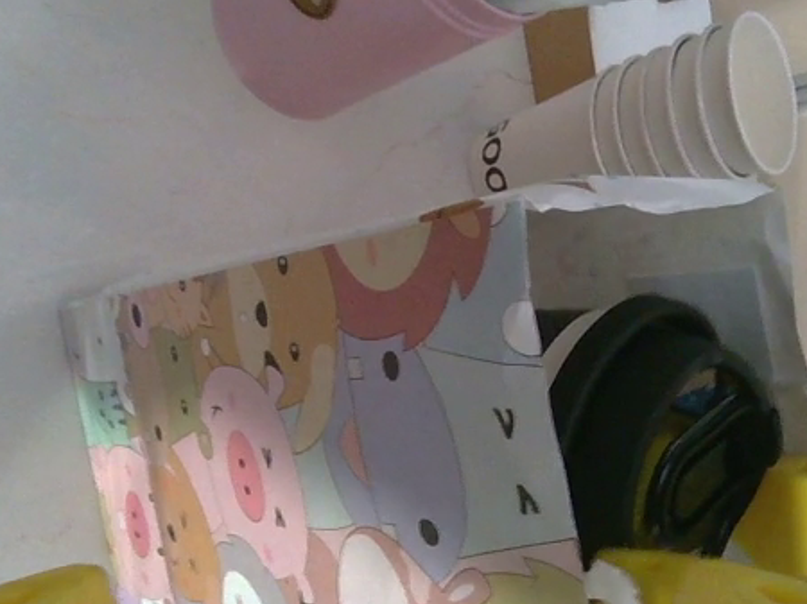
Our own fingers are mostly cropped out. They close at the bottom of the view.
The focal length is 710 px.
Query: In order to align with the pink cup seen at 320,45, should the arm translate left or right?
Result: Confirmed: left.
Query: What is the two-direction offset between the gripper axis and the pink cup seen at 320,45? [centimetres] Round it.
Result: Move 3 centimetres to the left and 5 centimetres up.
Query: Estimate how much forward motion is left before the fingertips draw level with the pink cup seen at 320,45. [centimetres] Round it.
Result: About 30 centimetres along the axis.
